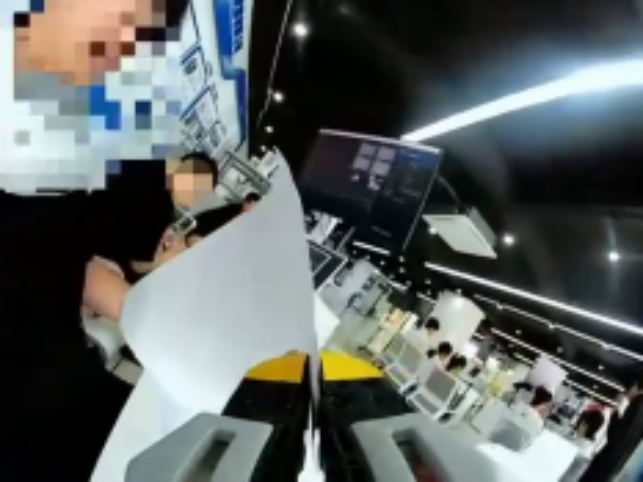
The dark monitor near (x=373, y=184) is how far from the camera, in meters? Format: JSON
{"estimate_m": 0.87}
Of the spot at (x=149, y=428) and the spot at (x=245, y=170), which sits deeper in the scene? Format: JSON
{"estimate": "spot at (x=245, y=170)"}
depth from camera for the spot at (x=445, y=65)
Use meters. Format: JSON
{"estimate_m": 1.62}
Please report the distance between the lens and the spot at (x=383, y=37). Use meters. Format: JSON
{"estimate_m": 1.72}
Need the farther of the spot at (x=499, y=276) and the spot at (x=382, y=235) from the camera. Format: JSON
{"estimate": "spot at (x=499, y=276)"}
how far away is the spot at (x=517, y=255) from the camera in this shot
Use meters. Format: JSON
{"estimate_m": 3.00}
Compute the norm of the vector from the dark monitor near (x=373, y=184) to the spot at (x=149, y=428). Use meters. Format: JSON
{"estimate_m": 0.89}
